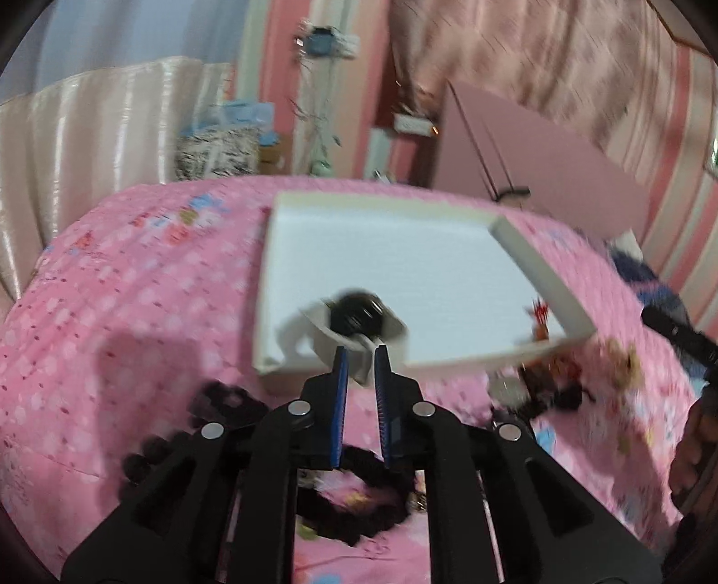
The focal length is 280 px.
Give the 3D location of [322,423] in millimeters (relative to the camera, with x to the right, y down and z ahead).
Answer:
(-11, 38, 74)

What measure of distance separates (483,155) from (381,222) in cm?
85.2

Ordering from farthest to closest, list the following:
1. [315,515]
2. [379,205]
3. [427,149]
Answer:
[427,149]
[379,205]
[315,515]

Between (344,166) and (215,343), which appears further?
(344,166)

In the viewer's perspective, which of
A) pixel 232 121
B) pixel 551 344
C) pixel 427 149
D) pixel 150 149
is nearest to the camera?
pixel 551 344

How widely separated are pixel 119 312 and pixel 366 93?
3.354 feet

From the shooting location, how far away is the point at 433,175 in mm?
959

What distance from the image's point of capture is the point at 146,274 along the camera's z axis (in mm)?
218

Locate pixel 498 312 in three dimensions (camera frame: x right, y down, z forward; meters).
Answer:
(0.145, 0.021, 0.267)

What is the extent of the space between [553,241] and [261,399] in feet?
1.686

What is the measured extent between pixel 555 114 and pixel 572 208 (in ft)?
1.633

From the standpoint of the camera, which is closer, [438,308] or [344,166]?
[438,308]

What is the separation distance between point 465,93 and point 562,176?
2.148 feet

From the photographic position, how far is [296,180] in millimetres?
423

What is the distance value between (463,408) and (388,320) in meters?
0.091

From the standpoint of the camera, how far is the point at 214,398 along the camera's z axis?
0.399ft

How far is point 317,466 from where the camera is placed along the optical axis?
2.49 inches

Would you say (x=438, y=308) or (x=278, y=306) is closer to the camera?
(x=278, y=306)

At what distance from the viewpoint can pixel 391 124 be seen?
0.931 metres

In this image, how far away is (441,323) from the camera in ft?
0.798

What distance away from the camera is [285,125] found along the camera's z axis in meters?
0.885

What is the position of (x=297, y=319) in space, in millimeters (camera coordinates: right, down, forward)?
(-49, 22, 221)

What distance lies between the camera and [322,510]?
113mm
